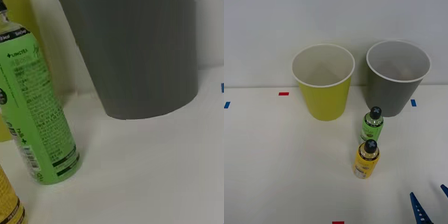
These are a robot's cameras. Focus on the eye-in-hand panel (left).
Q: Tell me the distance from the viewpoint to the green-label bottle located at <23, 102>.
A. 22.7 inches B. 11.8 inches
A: B
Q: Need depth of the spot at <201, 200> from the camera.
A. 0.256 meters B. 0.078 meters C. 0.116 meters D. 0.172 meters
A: A
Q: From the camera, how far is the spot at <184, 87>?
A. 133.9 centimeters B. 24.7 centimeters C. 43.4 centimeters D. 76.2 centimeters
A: C
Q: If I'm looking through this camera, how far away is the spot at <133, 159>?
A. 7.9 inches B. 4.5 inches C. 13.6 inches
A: C
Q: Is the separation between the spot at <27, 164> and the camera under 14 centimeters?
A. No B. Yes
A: A
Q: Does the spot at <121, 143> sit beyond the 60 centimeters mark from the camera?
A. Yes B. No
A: B
